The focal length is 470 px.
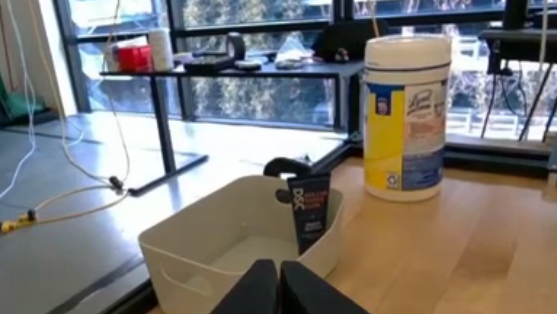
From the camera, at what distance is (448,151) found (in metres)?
0.800

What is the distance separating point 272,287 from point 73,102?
17.225 feet

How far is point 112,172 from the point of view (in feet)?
10.856

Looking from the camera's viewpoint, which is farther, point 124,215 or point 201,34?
point 201,34

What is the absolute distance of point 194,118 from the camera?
4323 mm

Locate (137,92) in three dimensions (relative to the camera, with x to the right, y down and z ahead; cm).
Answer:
(-134.2, -61.1, 441.6)

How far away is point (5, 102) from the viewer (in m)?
4.744

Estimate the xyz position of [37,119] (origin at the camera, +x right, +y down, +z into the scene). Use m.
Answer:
(-2.563, -0.399, 4.804)

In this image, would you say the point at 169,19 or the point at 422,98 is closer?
the point at 422,98

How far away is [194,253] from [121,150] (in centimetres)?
349.3

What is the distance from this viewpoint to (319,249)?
45.9 cm

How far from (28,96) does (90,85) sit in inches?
26.53

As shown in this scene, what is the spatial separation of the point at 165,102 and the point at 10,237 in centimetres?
122.4

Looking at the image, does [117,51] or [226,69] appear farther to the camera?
[117,51]

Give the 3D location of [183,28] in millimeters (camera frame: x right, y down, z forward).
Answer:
(-810, -1086, 4032)

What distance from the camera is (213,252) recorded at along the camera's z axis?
531mm

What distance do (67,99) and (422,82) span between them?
4805 mm

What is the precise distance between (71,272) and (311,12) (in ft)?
8.049

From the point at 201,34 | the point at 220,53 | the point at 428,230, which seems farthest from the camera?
the point at 201,34

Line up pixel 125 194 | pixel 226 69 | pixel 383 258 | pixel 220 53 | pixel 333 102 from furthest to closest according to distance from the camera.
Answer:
pixel 333 102
pixel 125 194
pixel 220 53
pixel 226 69
pixel 383 258

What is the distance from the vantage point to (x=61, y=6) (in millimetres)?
4603

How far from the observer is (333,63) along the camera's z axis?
2203 mm

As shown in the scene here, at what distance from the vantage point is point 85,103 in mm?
4852
